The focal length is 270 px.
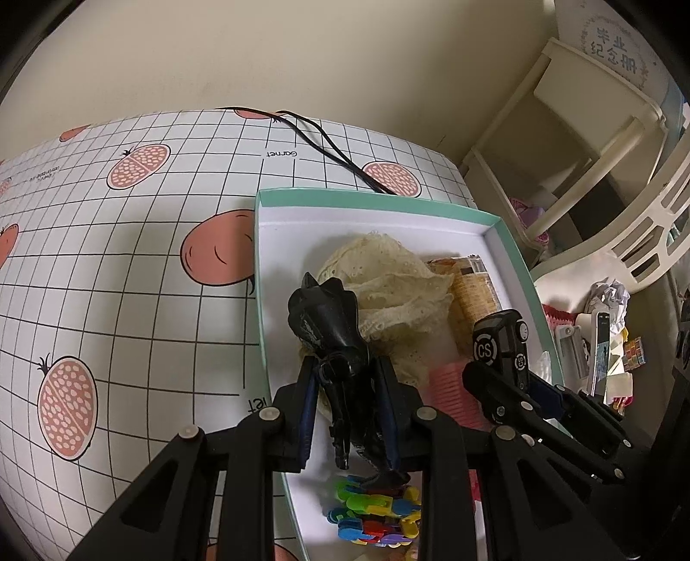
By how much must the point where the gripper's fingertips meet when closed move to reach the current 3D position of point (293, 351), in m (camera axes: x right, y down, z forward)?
(-0.029, -0.004, 0.017)

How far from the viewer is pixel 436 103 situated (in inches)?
12.27

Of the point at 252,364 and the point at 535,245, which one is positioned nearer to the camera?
the point at 252,364

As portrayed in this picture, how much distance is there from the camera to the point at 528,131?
316 mm

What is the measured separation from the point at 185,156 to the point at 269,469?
25.6 centimetres

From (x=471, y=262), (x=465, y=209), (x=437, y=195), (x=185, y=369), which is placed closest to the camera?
(x=185, y=369)

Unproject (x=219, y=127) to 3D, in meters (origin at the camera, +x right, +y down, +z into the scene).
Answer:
(-0.134, -0.183, 0.219)

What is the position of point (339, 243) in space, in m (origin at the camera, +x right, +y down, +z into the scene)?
(-0.004, -0.039, 0.189)

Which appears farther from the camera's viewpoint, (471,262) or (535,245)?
(535,245)

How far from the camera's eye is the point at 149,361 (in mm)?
120

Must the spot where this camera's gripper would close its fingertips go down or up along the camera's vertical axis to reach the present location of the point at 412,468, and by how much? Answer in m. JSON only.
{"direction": "down", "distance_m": 0.017}

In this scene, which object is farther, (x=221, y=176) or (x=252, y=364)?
(x=221, y=176)

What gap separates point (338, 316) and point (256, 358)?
60 millimetres

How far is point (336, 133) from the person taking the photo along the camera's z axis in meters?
0.265

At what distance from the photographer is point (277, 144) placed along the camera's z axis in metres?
0.229

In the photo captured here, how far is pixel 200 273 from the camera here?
153 millimetres

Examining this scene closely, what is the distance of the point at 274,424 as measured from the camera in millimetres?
74

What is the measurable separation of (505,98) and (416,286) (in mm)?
417

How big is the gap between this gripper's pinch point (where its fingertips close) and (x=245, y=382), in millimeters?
56

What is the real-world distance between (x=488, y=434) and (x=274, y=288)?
138 mm

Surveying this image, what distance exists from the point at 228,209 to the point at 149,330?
10.5cm

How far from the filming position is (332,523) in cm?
10.4

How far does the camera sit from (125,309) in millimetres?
125

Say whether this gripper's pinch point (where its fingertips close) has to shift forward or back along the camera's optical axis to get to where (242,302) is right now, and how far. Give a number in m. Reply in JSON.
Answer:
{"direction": "forward", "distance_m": 0.023}

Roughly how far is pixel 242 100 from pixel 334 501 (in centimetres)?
45.3

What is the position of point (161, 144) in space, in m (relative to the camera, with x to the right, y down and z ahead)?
(-0.186, -0.156, 0.188)

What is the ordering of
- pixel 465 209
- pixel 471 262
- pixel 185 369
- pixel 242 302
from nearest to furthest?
pixel 185 369
pixel 242 302
pixel 471 262
pixel 465 209
